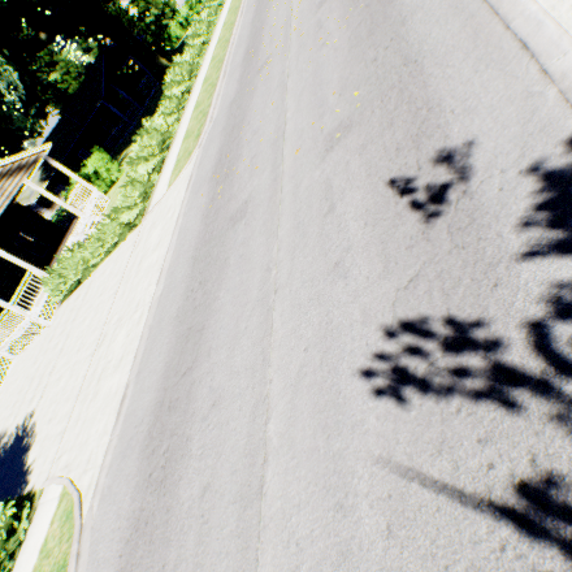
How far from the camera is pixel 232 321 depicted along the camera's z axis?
7.33 metres

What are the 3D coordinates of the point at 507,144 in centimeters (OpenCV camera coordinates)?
(247, -158, 491)

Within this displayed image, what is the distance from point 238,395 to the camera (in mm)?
6098

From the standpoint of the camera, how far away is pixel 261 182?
9.55m

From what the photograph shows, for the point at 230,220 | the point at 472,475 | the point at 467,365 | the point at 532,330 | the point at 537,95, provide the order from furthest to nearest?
the point at 230,220 > the point at 537,95 > the point at 467,365 > the point at 532,330 > the point at 472,475

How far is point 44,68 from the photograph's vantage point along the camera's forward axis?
52.9m

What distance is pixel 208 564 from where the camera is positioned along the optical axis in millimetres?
4860

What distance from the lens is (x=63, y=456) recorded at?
32.4ft

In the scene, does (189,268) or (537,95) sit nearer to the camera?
(537,95)

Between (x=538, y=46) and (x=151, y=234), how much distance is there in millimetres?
11832

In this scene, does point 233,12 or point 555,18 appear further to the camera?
point 233,12

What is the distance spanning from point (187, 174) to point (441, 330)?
12470 mm

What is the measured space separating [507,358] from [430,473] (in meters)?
1.19

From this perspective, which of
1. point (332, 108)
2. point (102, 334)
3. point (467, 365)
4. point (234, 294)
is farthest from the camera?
point (102, 334)

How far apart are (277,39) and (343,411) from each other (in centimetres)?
1473

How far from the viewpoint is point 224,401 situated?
20.6ft

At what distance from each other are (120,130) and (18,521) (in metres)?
38.2

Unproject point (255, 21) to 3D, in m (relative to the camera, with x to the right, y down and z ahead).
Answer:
(-1.55, -12.71, 20.11)

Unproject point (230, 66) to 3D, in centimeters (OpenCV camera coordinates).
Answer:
(-260, -1005, 1908)

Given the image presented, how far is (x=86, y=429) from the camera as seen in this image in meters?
9.59

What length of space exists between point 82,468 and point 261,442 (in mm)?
5716

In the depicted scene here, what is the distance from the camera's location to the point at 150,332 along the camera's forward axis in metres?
9.86

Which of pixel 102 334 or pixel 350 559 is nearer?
pixel 350 559
